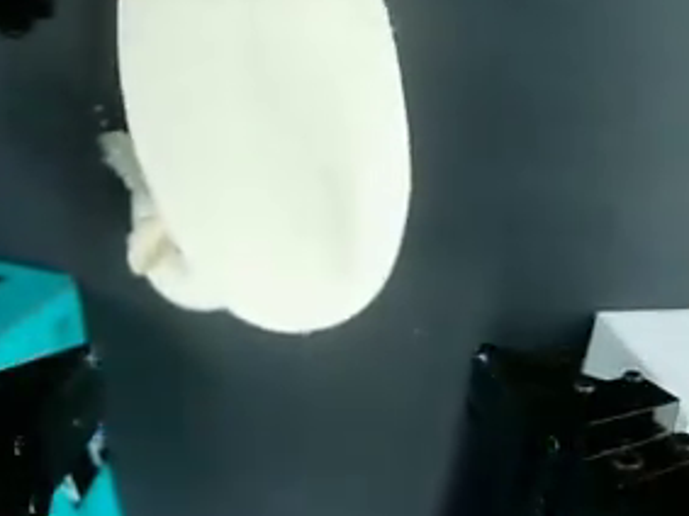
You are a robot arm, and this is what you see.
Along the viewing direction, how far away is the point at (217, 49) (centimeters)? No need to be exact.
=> 14
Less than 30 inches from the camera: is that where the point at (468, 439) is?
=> yes
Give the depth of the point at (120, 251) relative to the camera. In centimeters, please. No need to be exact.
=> 35
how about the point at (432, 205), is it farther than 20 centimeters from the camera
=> yes
